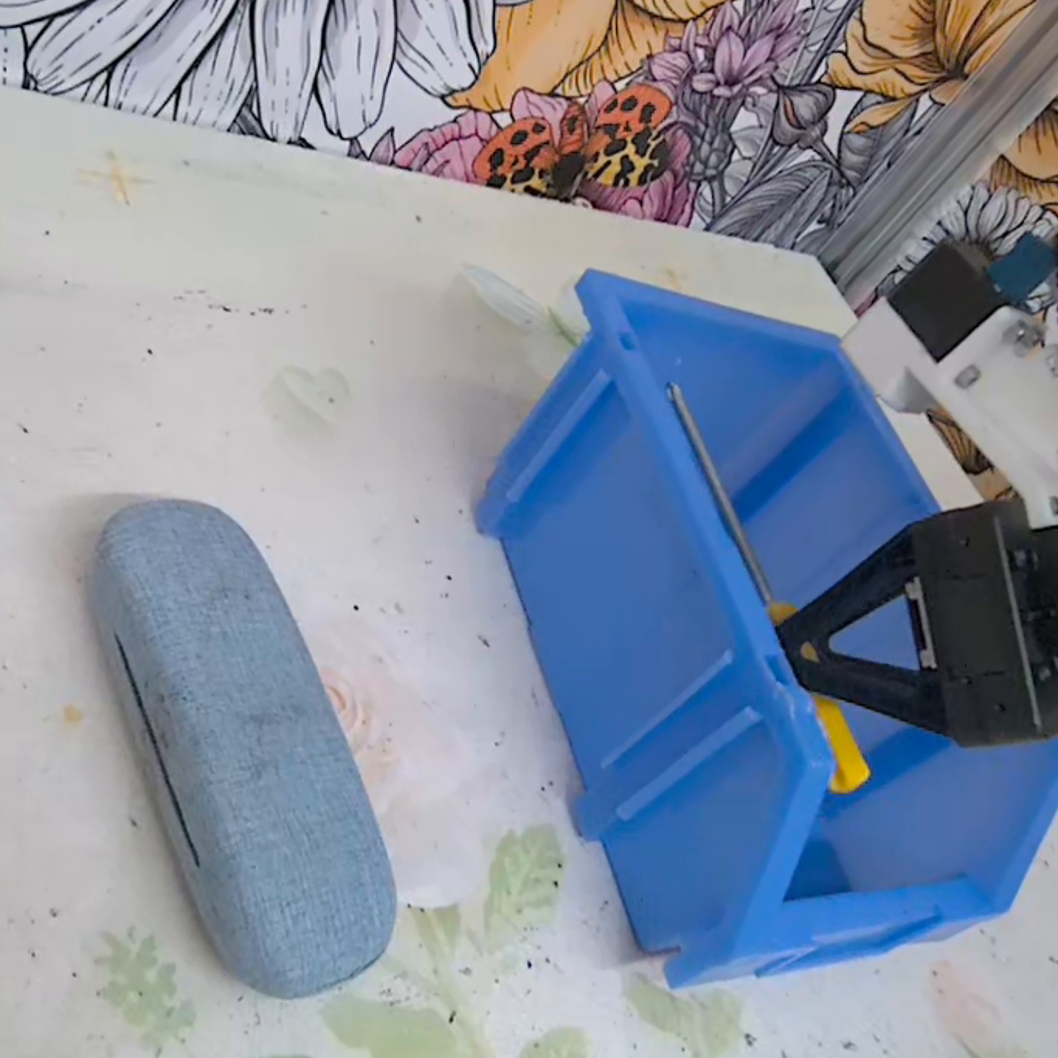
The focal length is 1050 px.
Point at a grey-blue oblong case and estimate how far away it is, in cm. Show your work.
Position in the image: (261, 795)
Edges: (146, 501), (332, 986)
Span in the image = √((332 - 146)² + (986 - 501)²) = 519 px
Real span ≈ 16.0 cm
Depth = focal length · real span / span in the image = 1050 · 16.0 / 519 = 32.4 cm
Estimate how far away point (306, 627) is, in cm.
40.0
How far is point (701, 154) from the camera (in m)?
0.745
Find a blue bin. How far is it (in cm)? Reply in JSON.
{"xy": [767, 872], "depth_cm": 32.3}
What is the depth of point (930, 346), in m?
0.338
